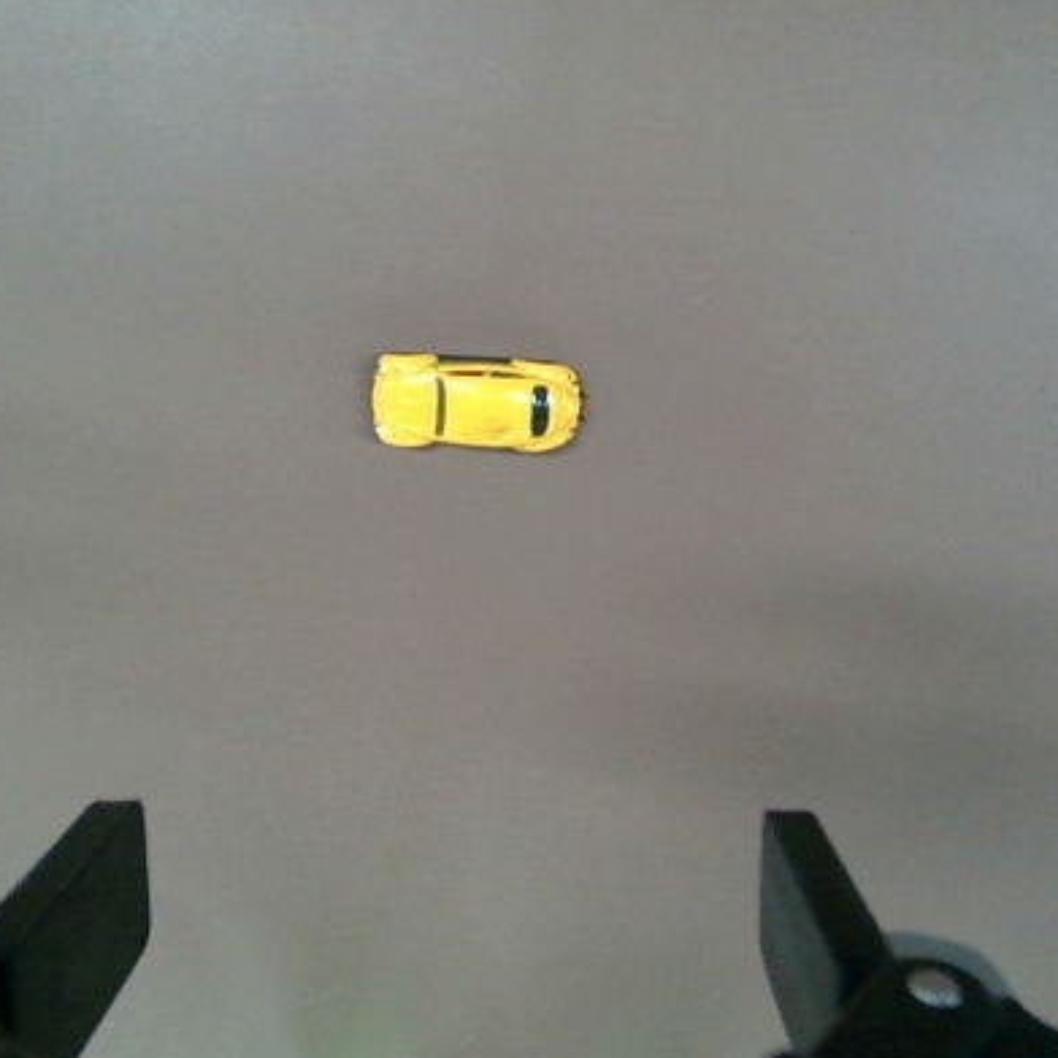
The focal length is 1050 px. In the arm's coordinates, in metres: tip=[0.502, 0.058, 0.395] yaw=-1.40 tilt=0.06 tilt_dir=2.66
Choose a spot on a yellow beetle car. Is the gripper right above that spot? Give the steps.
Yellow beetle car: at (499, 404)
Going straight down, the gripper lands at: (528, 449)
Gap right in the picture ≈ -0.014 m
Gap up in the picture ≈ 0.025 m
Picture right, in the arm's axes = (cos(yaw), sin(yaw)) = (cos(-1.40), sin(-1.40)) = (0.170, -0.985)
Picture up, in the arm's axes = (-sin(yaw), cos(yaw)) = (0.985, 0.170)
Move = gap right * picture right + gap up * picture up = -0.014 * (0.170, -0.985) + 0.025 * (0.985, 0.170) = (0.022, 0.018) m
New position = tip + move = (0.502, 0.058) + (0.022, 0.018) = (0.524, 0.076) m
Length of the move = sqrt(0.022^2 + 0.018^2) = 0.028 m
Lined up (within 0.02 m)? 0.028 >= 0.02, so no
